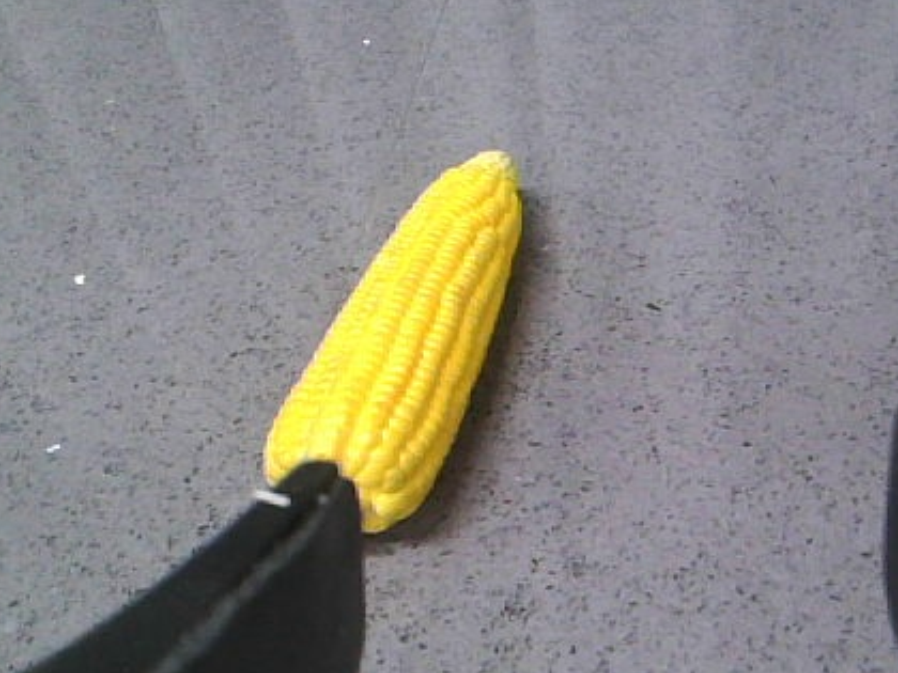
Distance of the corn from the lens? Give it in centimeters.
Roughly 30.3 centimeters.
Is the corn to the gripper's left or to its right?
Hmm, left.
